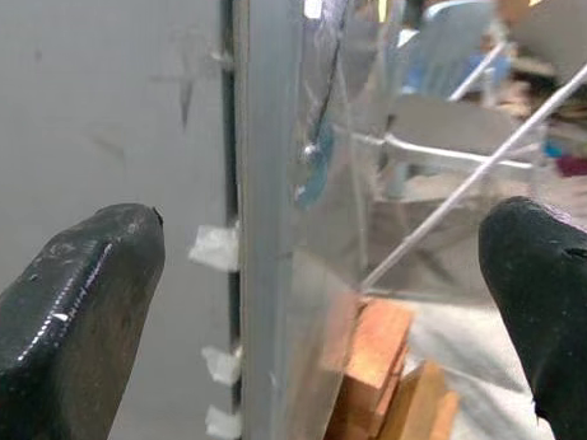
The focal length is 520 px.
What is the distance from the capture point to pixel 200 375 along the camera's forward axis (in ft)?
1.47

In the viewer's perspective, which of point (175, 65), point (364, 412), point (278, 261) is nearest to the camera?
point (175, 65)

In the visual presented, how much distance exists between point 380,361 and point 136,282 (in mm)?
848

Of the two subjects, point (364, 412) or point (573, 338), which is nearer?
point (573, 338)

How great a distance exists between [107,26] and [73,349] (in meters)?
0.27

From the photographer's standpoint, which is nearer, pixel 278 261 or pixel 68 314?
pixel 68 314

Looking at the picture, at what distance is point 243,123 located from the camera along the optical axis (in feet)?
0.99

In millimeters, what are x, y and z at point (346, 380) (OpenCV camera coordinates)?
(88, 264, 858)

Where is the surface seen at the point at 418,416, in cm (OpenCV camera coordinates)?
(22.7, 35.8, 95.0)

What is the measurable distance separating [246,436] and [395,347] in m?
0.48

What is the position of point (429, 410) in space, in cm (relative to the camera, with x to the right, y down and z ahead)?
(25.7, 35.9, 98.3)

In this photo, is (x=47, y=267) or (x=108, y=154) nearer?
(x=47, y=267)

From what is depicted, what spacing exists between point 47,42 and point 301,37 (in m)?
0.16

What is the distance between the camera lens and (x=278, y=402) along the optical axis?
1.478ft

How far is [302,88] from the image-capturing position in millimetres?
299

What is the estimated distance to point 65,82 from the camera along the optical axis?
32.6 centimetres

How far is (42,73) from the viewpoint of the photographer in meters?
0.33

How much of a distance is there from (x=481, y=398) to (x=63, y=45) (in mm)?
1038

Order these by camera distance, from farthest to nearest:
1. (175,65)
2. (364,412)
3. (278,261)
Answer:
(364,412), (278,261), (175,65)

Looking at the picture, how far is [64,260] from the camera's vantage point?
71 millimetres

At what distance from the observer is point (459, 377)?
43.73 inches

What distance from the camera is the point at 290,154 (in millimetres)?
311
